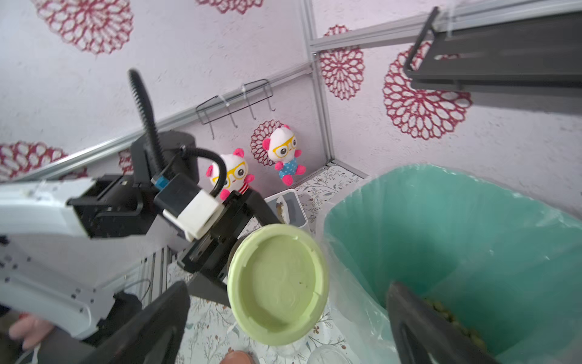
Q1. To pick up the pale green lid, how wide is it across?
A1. 2.9 inches

